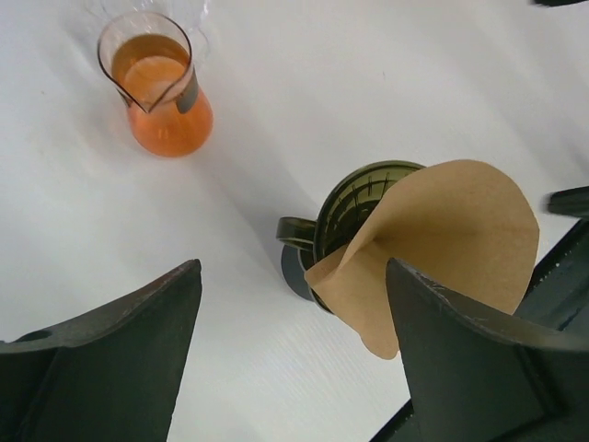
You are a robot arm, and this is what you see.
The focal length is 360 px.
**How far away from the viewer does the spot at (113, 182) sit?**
38.6 centimetres

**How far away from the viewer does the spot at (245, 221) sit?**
40.2 centimetres

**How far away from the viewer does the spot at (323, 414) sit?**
38.4 centimetres

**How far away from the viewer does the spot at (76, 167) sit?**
38.3 centimetres

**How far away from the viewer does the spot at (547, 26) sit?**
52.0 centimetres

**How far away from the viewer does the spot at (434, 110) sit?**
46.5 centimetres

